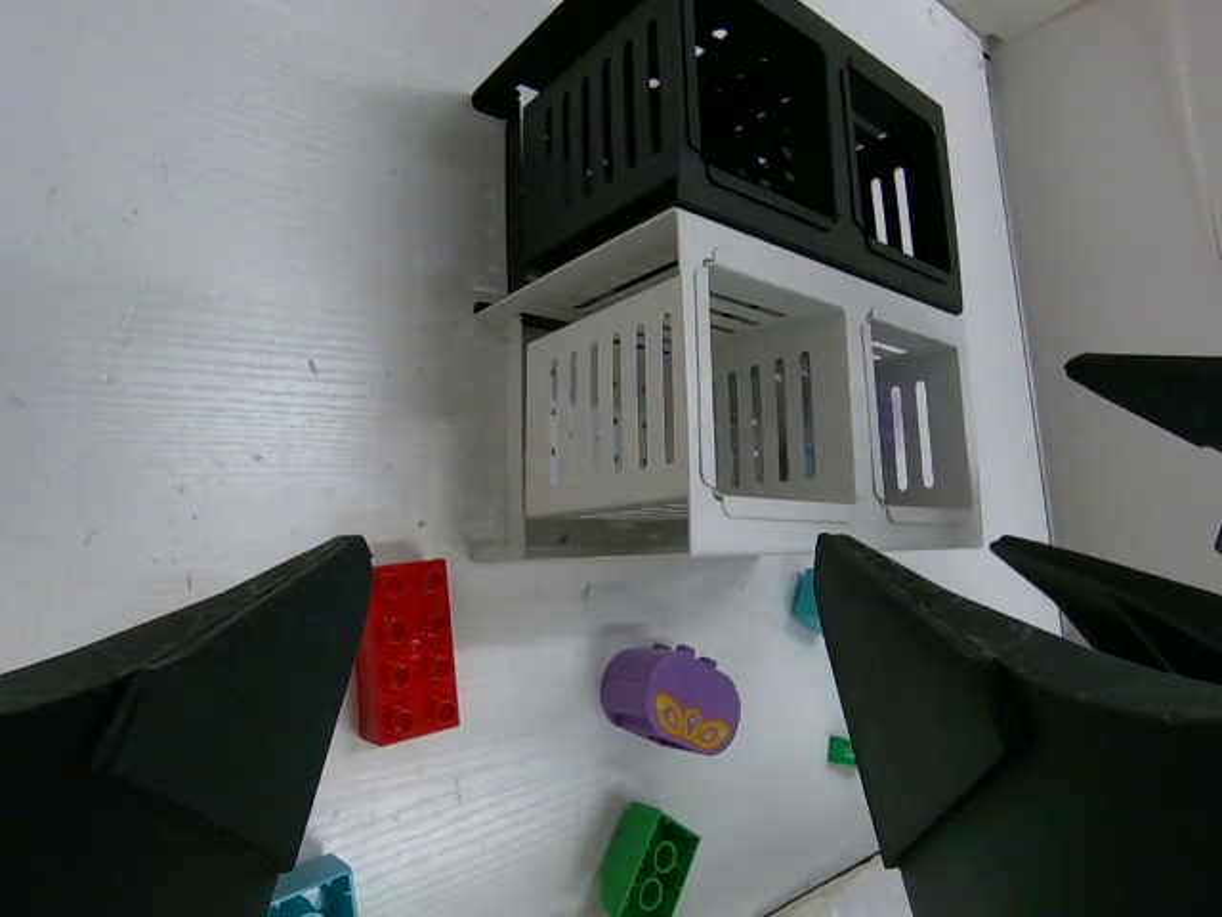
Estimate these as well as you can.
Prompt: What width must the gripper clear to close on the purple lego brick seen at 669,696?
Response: approximately 1.7 inches

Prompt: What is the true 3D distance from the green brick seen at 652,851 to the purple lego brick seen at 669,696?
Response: approximately 2.7 inches

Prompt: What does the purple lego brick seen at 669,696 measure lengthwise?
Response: approximately 2.7 inches

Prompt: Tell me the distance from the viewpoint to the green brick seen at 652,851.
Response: approximately 13.0 inches

